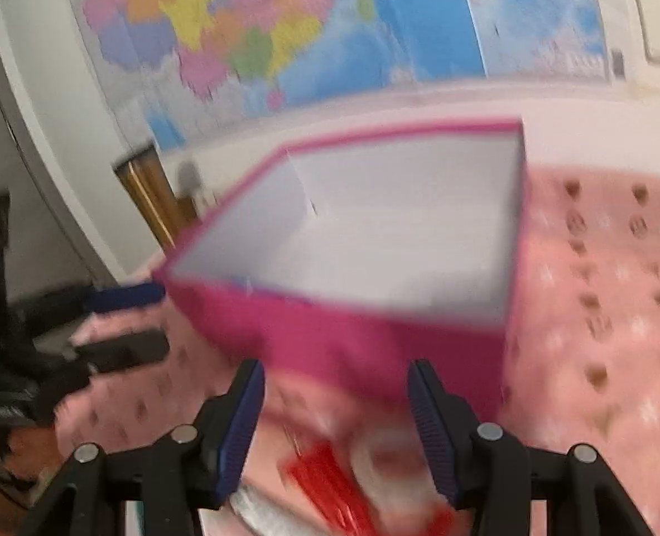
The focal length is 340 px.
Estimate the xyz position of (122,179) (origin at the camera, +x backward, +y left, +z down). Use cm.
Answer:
(-47.5, 33.7, -14.7)

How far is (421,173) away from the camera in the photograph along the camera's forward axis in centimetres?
35.5

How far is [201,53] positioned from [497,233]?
475 millimetres

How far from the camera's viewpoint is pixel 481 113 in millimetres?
311

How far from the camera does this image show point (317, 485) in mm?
177

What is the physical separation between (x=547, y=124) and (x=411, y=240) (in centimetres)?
19.6

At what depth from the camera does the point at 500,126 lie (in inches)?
10.73

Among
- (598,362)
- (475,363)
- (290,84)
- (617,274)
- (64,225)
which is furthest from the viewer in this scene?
(64,225)

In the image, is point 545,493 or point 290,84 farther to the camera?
point 290,84

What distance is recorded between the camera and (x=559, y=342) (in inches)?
8.21

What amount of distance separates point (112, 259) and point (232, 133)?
44.19 inches

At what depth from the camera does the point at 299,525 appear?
0.17m

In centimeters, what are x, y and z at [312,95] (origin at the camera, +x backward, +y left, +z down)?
(-39.6, 2.2, -21.8)

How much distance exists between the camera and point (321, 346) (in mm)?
204

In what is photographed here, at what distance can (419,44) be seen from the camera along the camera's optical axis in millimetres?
291

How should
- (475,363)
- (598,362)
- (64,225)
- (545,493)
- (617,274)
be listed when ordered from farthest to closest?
(64,225), (617,274), (598,362), (475,363), (545,493)

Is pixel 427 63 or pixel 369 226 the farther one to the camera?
pixel 369 226

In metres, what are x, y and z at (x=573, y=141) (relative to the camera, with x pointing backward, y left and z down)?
(-0.271, -0.247, -0.133)

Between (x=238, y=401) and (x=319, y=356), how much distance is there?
0.13m

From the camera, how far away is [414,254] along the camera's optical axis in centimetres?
34.3

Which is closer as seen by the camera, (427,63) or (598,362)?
(598,362)

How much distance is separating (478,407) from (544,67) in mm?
306

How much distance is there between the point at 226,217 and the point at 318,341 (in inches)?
8.55
